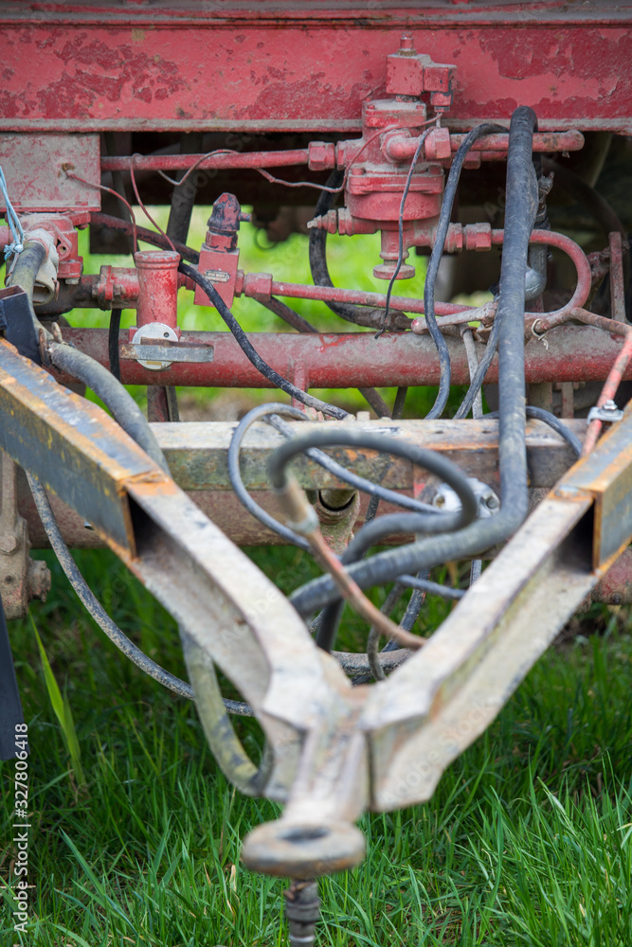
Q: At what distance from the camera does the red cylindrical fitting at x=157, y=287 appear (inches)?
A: 88.1 in
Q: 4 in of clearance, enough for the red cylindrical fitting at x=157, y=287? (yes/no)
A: Yes
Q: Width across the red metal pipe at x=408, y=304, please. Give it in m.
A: 0.022 m
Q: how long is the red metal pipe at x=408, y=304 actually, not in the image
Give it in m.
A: 0.615 m
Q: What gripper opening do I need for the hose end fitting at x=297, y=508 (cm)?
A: 2.8 cm
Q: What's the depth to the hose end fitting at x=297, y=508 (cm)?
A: 147.5 cm
